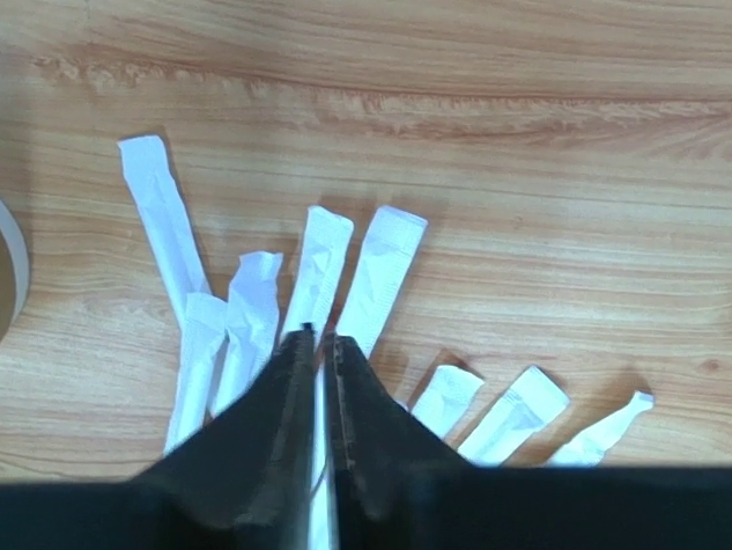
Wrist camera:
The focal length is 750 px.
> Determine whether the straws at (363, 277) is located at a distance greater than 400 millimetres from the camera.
nope
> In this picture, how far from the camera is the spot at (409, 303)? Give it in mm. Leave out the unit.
212
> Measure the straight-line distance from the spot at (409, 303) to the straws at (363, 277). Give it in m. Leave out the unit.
0.016
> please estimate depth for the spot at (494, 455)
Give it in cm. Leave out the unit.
21.9
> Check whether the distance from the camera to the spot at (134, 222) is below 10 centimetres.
nope
